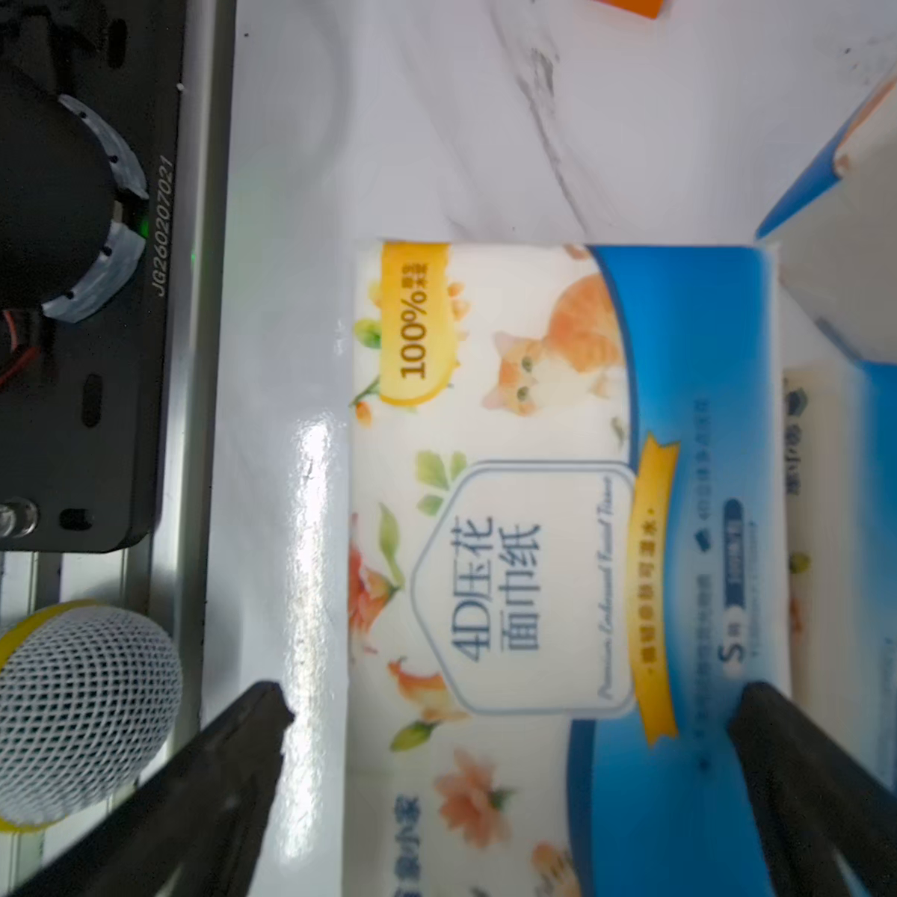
Operator: In the camera's view, which way, right or left, should the blue toy microphone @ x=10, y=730 be pushed to move it away from the gripper?
Robot: left
Operator: I want a half-size crop that excludes the blue toy microphone. Which half do I discard, left or right?
Robot: left
